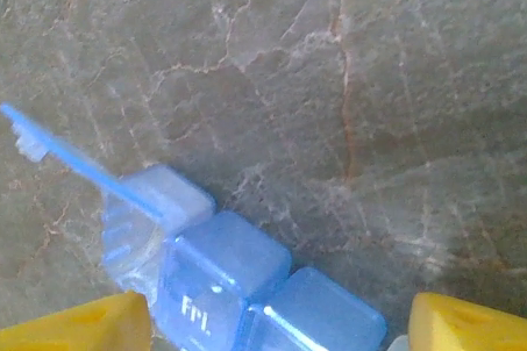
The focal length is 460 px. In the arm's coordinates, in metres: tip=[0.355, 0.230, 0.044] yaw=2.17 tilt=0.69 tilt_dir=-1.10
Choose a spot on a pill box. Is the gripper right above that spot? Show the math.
Pill box: at (239, 299)
Spot straight below the gripper: (287, 308)
Offset right in the picture ≈ -0.009 m
Offset up in the picture ≈ 0.000 m
Picture right, in the arm's axes = (cos(yaw), sin(yaw)) = (cos(2.17), sin(2.17)) = (-0.564, 0.826)
Picture up, in the arm's axes = (-sin(yaw), cos(yaw)) = (-0.826, -0.564)
Move = offset right × picture right + offset up × picture up = -0.009 × (-0.564, 0.826) + 0.000 × (-0.826, -0.564) = (0.005, -0.007) m
Goal = tip + move = (0.355, 0.230) + (0.005, -0.007) = (0.360, 0.223) m
Distance to move = √(0.005² + (-0.007)²) = 0.009 m
Lined up (within 0.02 m)? 0.009 < 0.02, so yes
